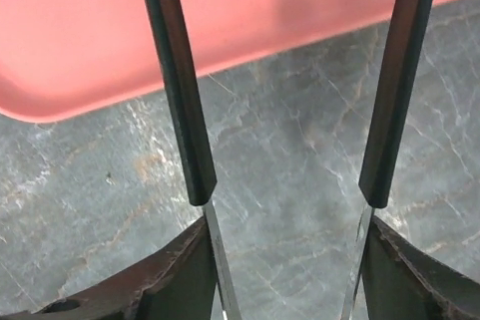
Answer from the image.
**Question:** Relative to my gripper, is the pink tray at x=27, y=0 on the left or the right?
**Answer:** left

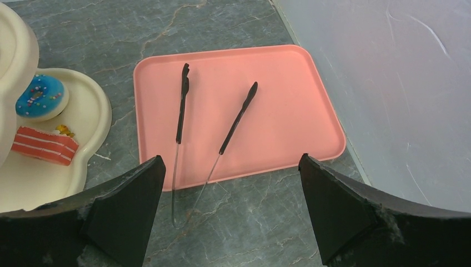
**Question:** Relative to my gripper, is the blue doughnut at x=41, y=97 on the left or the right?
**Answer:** left

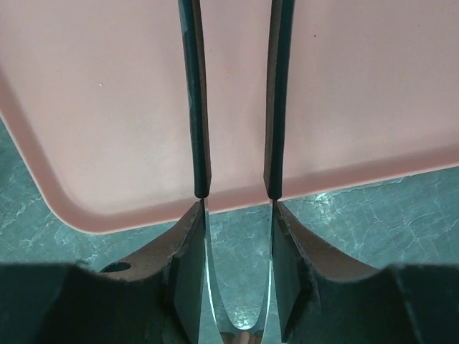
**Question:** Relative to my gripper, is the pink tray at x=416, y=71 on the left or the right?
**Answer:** right

